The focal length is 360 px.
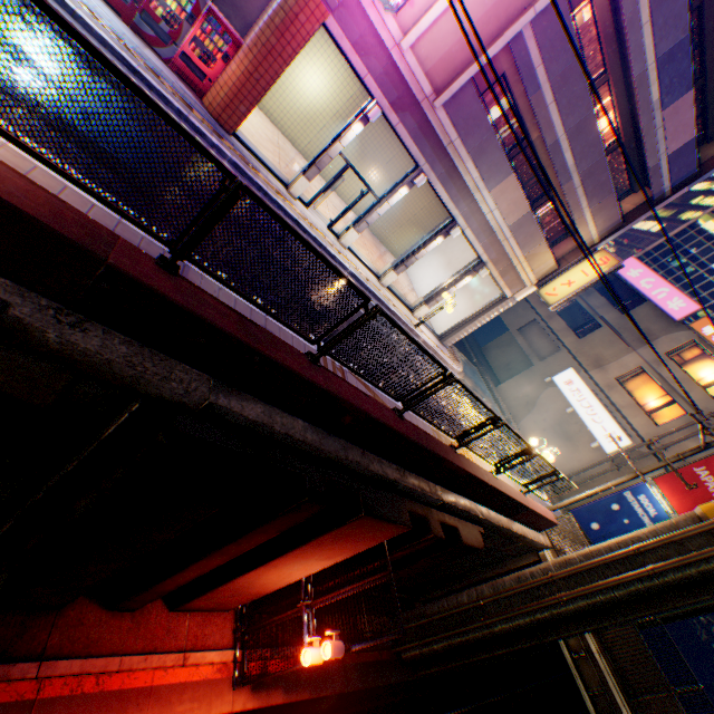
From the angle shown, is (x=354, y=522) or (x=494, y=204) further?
(x=494, y=204)

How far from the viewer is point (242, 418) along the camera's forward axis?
189 inches

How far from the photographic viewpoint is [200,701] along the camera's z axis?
309 inches

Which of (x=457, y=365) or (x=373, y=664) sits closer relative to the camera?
(x=373, y=664)

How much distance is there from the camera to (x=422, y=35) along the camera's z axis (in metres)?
10.7

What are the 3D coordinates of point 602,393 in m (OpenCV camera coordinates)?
(15.92, 2.35, 23.11)

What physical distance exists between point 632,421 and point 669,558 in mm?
14153

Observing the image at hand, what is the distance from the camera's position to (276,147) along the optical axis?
1593cm

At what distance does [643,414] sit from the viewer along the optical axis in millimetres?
21219

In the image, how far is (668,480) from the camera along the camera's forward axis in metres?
19.7

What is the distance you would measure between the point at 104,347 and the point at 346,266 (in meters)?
11.0

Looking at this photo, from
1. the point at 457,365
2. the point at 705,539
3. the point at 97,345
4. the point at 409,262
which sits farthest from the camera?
the point at 457,365

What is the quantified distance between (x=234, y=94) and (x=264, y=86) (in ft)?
3.17

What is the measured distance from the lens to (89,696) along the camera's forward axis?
6.63 meters

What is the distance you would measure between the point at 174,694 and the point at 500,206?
59.7ft

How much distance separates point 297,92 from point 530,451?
735 inches

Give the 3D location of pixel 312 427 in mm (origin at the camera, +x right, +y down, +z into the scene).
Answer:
(-716, 1150, 5797)

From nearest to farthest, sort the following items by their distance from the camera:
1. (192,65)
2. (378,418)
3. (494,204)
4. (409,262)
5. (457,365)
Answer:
(378,418), (192,65), (494,204), (409,262), (457,365)

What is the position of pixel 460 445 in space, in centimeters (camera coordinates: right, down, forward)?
(237, 204, 821)

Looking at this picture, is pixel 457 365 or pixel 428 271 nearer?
pixel 457 365

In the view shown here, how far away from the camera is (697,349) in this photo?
2145 centimetres

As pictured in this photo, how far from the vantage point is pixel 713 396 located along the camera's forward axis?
20.0 meters

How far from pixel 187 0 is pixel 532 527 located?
19424mm
